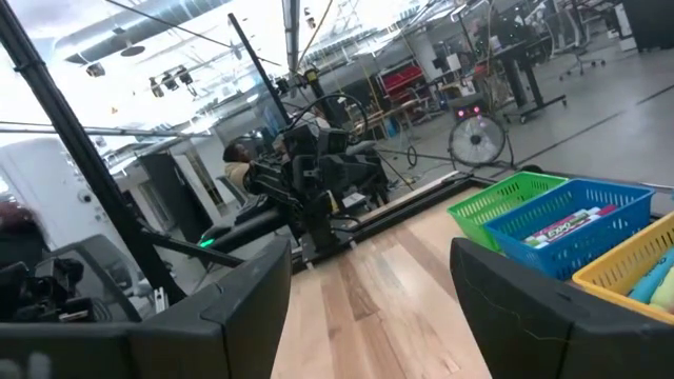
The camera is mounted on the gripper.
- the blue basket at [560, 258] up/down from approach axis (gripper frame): 14.4 cm down
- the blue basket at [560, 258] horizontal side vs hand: right
